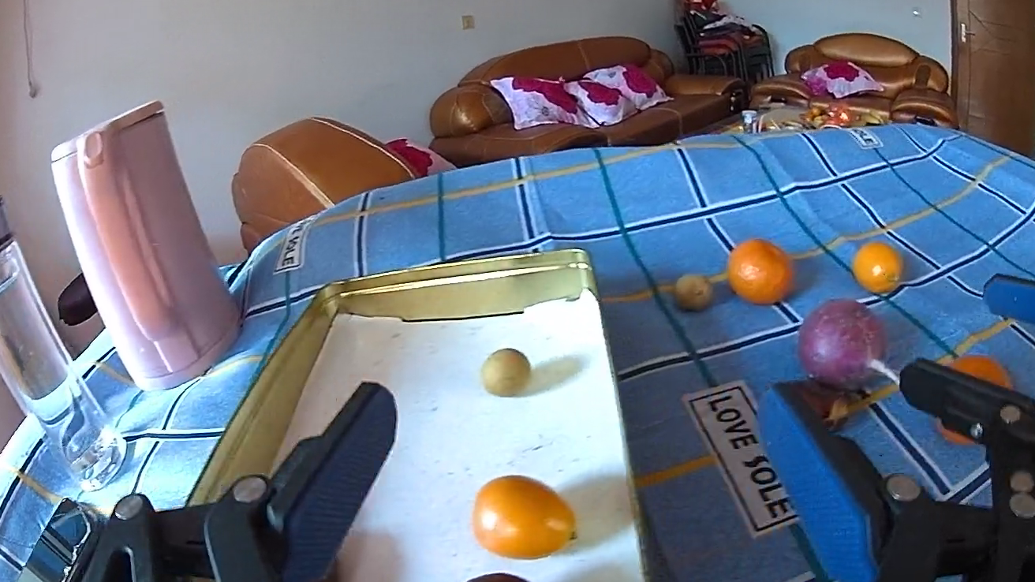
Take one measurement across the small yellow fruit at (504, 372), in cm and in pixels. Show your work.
Real size ≈ 2.8 cm
Endpoints: (480, 372), (531, 372)
Size in the image = 531 - 480 = 51 px
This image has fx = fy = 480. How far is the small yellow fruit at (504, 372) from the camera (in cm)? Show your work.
Distance = focal length · real size / size in the image = 480 · 2.8 / 51 = 26.4 cm
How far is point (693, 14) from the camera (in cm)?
364.4
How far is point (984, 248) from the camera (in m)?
0.314
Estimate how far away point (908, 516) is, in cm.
6.0
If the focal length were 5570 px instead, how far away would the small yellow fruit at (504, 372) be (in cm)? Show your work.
Distance = focal length · real size / size in the image = 5570 · 2.8 / 51 = 305.8 cm
